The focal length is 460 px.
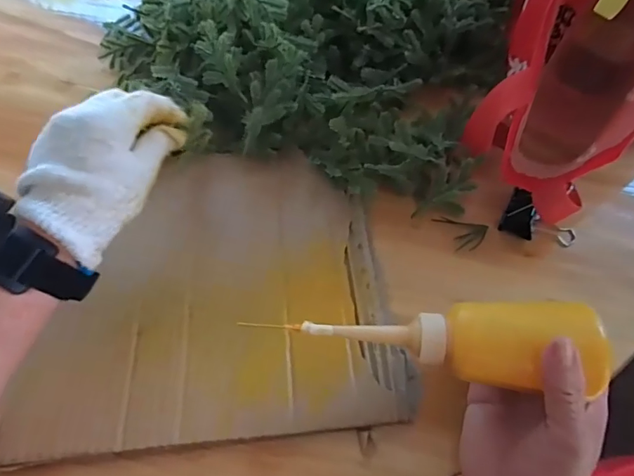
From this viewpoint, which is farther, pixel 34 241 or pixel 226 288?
pixel 226 288

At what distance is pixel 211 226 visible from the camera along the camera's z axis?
388 mm

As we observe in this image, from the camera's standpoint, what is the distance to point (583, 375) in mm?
253

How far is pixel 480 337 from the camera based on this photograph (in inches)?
10.65

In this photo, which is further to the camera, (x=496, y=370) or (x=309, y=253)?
(x=309, y=253)

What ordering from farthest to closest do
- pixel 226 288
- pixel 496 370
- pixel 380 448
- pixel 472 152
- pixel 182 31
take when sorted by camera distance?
pixel 182 31, pixel 472 152, pixel 226 288, pixel 380 448, pixel 496 370

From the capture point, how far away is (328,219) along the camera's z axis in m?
0.408

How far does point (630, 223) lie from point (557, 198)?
0.344ft

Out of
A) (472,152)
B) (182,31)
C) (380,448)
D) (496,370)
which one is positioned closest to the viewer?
(496,370)

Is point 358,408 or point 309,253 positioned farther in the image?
point 309,253

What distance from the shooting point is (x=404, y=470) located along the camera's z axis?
1.022ft

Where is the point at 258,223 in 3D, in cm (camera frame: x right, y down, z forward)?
(-5.1, -1.4, 40.0)

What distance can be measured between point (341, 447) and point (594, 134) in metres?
0.341

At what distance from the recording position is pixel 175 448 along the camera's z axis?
1.030ft

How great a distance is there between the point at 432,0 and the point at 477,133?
188 millimetres

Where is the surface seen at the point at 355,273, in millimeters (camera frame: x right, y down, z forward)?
(32, 28, 379)

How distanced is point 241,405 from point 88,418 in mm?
100

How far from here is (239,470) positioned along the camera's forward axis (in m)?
0.310

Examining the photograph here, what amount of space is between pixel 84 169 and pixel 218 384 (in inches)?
6.62

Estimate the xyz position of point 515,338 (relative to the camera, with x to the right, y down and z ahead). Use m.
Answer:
(0.112, 0.056, 0.264)

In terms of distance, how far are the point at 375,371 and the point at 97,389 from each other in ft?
0.631

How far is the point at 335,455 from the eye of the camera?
31.5cm

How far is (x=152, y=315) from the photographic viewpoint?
349 mm
